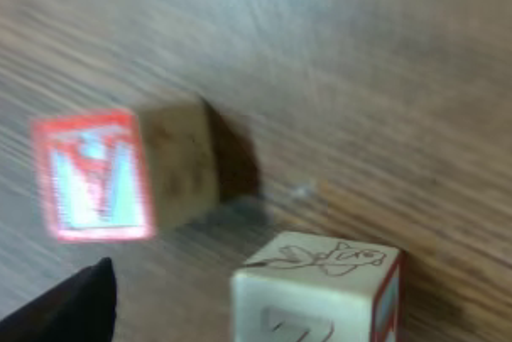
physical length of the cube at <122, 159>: 1.6 inches
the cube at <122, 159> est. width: 1.1 inches
